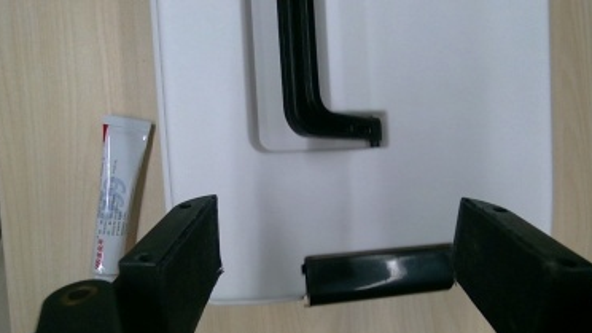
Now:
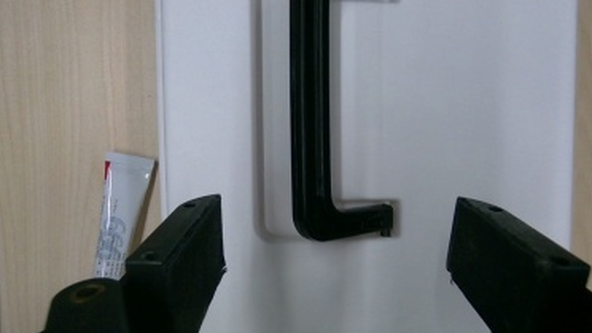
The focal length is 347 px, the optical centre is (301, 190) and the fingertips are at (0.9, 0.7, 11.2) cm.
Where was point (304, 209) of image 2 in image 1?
[295, 110]
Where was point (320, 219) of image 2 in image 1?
[312, 116]
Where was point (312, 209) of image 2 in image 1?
[303, 110]
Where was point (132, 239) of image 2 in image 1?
[133, 199]
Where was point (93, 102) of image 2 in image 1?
[88, 68]
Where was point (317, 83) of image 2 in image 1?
out of view
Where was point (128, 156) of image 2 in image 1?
[125, 120]
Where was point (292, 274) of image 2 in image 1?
[286, 184]
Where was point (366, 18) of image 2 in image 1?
out of view
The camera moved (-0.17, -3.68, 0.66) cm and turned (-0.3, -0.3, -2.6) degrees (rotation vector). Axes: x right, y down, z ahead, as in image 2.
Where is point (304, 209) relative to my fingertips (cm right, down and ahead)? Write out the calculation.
Same point in image 1: (295, 110)
Lens distortion: small
Without the rotation = (295, 110) rotated by (0.3, 0.3, 2.6) degrees = (300, 108)
Parallax in y = 108 - 209 = -101 px
Pixels from centre = 108 - 190 = -82 px
Depth = (focal length × move down - pixels from centre × move ahead) / parallax = (347 × (-3.68) - (-82) × 0.66) / (-101) = (-1276.96 - (-54.12)) / (-101) = -1222.84 / (-101) = 12.1 cm
Right of the camera = (x - centre x) × depth / focal length = (304 - 301) × 12.1 / 347 = 0.1 cm
Down from the camera = (y - centre y) × depth / focal length = (209 - 190) × 12.1 / 347 = 0.7 cm
From the fingertips = (right, down, depth) - fingertips = (0.1, 0.7, 12.1) - (0.9, 0.7, 11.2) = (-0.8, 0.0, 0.9) cm
Is that point where the fingertips would close? maybe
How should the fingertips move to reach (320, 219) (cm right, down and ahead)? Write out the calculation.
Same point in image 1: (312, 116)
Lens distortion: small
Without the rotation = (312, 116) rotated by (0.3, 0.3, 2.6) degrees = (317, 115)
Parallax in y = 115 - 219 = -104 px
Pixels from centre = 115 - 190 = -75 px
Depth = (focal length × move down - pixels from centre × move ahead) / parallax = (347 × (-3.68) - (-75) × 0.66) / (-104) = (-1276.96 - (-49.5)) / (-104) = -1227.46 / (-104) = 11.8 cm
Right of the camera = (x - centre x) × depth / focal length = (320 - 301) × 11.8 / 347 = 0.6 cm
Down from the camera = (y - centre y) × depth / focal length = (219 - 190) × 11.8 / 347 = 1.0 cm
From the fingertips = (right, down, depth) - fingertips = (0.6, 1.0, 11.8) - (0.9, 0.7, 11.2) = (-0.3, 0.3, 0.6) cm
Is that point where the fingertips would close? yes
